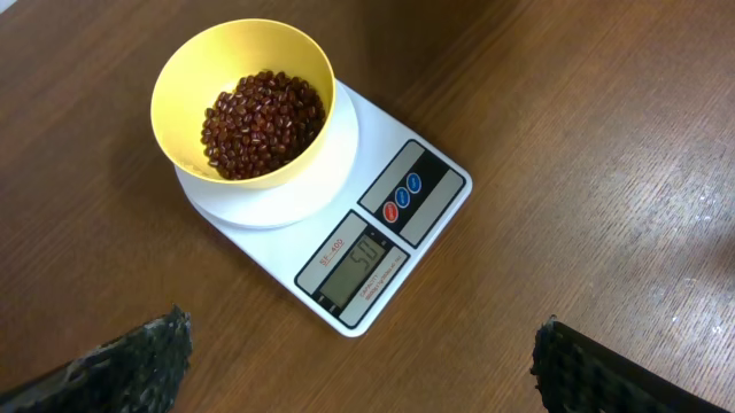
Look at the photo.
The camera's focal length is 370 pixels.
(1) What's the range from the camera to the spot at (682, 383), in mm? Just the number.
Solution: 257
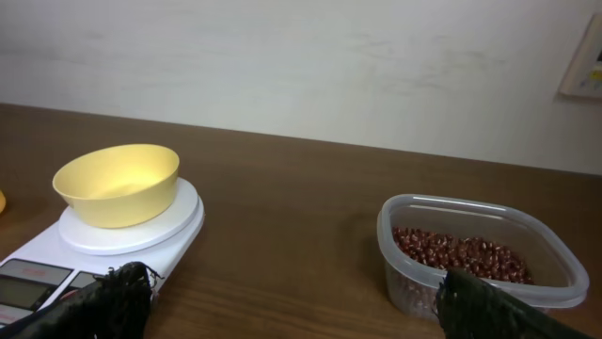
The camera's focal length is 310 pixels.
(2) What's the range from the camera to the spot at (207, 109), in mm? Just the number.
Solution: 646
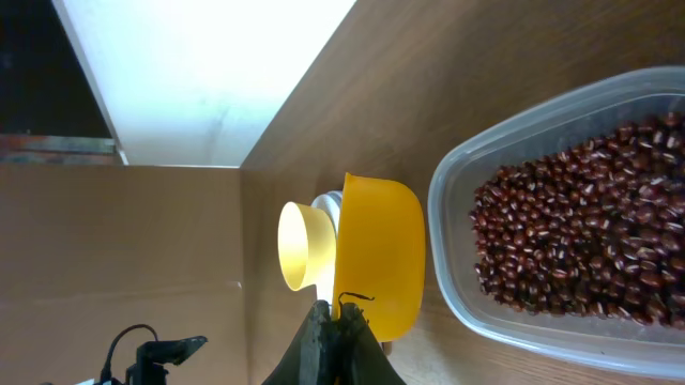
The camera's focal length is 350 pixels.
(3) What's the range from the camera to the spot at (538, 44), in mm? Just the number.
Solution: 249
